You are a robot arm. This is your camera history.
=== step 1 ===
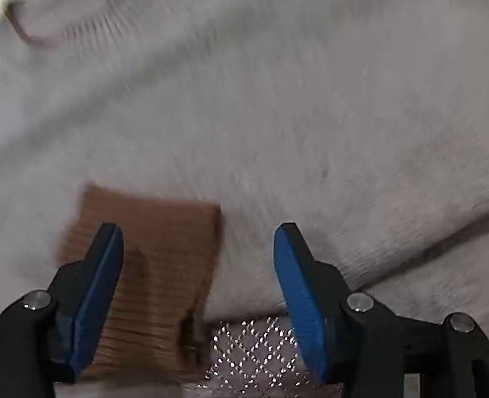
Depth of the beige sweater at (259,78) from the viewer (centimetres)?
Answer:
14.7 cm
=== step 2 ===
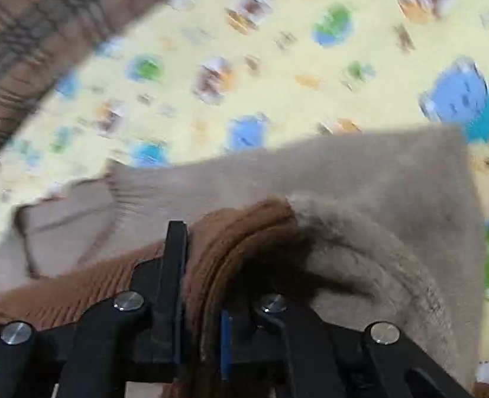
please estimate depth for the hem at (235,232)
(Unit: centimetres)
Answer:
9.8 cm
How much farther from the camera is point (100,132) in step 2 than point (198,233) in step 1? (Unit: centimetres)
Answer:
11.7 cm
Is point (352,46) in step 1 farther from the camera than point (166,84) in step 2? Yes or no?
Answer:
no
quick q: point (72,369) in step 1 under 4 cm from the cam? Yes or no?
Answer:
no
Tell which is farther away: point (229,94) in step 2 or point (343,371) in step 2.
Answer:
point (229,94) in step 2
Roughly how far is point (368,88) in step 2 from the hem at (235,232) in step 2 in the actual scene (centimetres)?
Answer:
8.8 cm
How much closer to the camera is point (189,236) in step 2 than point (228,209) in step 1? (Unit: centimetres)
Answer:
2.8 cm
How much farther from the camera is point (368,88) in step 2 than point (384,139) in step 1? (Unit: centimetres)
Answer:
3.3 cm
